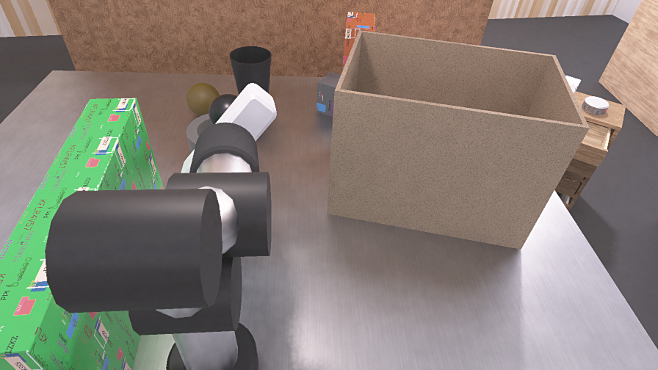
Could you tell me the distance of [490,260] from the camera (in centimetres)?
60.5

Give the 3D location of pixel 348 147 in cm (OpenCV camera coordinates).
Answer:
(2.7, -5.2, 56.5)

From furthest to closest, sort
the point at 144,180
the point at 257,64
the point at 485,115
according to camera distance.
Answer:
the point at 257,64 > the point at 144,180 > the point at 485,115

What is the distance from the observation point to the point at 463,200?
585 millimetres

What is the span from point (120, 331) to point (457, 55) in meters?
0.591

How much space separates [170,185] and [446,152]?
0.352 meters

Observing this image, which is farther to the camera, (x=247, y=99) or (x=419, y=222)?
(x=419, y=222)

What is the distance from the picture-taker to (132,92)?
0.906 metres

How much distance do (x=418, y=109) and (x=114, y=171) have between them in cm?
35.3

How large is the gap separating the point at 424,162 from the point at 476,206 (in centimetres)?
10.6

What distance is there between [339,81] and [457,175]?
0.663 feet

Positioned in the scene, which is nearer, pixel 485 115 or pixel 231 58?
pixel 485 115

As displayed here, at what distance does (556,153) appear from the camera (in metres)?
0.507

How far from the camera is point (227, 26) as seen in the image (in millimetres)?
1016

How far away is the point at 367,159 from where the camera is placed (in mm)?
573

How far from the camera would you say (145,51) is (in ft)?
3.449

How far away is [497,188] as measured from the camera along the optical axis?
0.559 m

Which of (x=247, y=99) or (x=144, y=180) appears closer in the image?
(x=247, y=99)

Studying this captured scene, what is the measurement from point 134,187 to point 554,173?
1.712 ft

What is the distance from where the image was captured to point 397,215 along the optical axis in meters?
0.631

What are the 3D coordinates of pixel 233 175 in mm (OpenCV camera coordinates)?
(-79, -8, 342)

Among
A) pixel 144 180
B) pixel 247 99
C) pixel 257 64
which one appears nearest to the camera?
pixel 247 99

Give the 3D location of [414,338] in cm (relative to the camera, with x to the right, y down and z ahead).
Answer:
(10.5, 19.0, 50.9)
